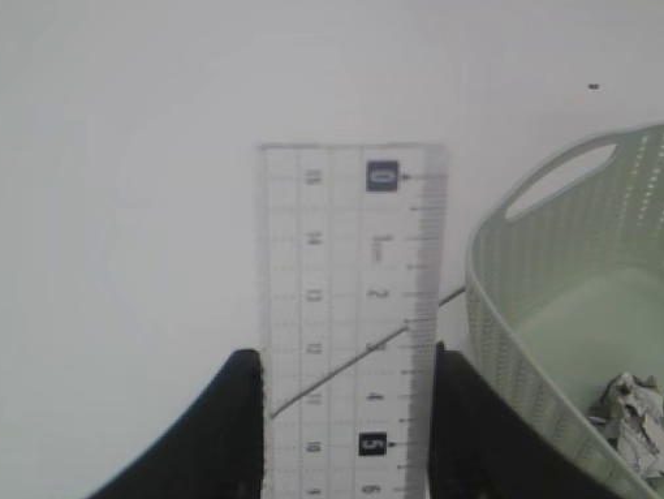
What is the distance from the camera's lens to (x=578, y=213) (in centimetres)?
31.0

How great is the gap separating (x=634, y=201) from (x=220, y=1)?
14.69 inches

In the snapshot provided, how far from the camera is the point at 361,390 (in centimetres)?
11.8

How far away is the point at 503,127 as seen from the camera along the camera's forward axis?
0.427 m

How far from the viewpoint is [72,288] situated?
37.1cm

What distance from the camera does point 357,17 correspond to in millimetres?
510

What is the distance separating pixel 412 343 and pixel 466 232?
270mm

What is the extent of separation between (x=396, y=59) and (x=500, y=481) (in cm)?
43.3

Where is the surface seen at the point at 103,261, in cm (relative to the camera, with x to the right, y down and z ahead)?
(-13.5, 0.7, 38.2)

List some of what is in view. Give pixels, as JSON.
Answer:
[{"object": "clear ruler", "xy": [356, 327]}]

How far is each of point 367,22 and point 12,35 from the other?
290 millimetres

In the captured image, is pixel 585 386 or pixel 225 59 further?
pixel 225 59

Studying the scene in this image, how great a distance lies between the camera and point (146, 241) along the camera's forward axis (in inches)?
15.28

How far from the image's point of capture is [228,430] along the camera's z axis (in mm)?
90

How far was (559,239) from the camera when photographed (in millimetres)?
313

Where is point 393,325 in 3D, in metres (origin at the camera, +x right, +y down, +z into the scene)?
(0.011, 0.013, 0.115)

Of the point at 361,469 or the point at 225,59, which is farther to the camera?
the point at 225,59

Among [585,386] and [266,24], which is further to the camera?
[266,24]
